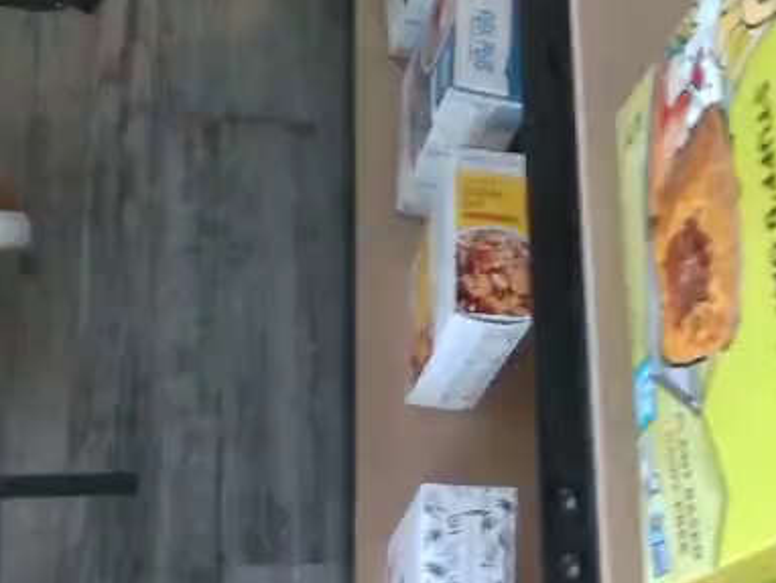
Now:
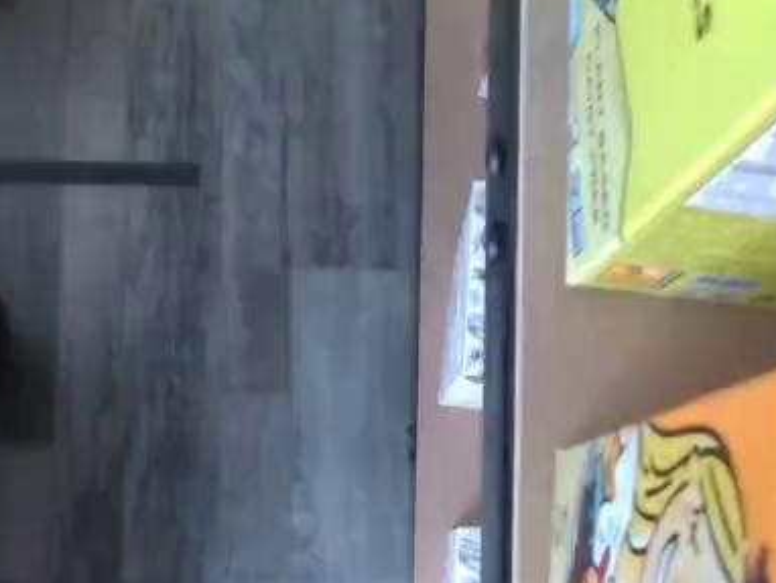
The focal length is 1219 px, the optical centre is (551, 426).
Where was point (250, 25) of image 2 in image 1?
[188, 347]
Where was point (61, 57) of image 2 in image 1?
[6, 379]
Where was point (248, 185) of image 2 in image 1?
[185, 491]
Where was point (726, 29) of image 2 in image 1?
out of view
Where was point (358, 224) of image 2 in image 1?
[289, 523]
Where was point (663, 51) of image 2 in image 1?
[759, 446]
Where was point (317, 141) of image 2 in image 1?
[251, 448]
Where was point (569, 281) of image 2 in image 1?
out of view
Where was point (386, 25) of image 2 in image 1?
[314, 344]
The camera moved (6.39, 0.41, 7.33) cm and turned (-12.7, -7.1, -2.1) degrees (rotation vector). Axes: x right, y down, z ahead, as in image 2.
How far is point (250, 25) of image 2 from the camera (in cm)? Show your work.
Same point in image 1: (188, 347)
Lens distortion: small
Without the rotation = (188, 347) rotated by (12.7, 7.1, 2.1) degrees = (345, 62)
Parallax in x = 345 − 250 = 95 px
Pixels from centre = 345 − 551 = -206 px
Depth = (focal length × move right − pixels from centre × move ahead) ÷ parallax = (1219 × 6.39 − (-206) × 7.33) ÷ 95 = (7789.41 − (-1509.98)) ÷ 95 = 9299.39 ÷ 95 = 97.9 cm
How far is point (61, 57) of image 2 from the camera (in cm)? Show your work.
Same point in image 1: (6, 379)
Lens distortion: small
Without the rotation = (6, 379) rotated by (12.7, 7.1, 2.1) degrees = (171, 93)
Parallax in x = 171 − 61 = 110 px
Pixels from centre = 171 − 551 = -380 px
Depth = (focal length × move right − pixels from centre × move ahead) ÷ parallax = (1219 × 6.39 − (-380) × 7.33) ÷ 110 = (7789.41 − (-2785.4)) ÷ 110 = 10574.81 ÷ 110 = 96.1 cm
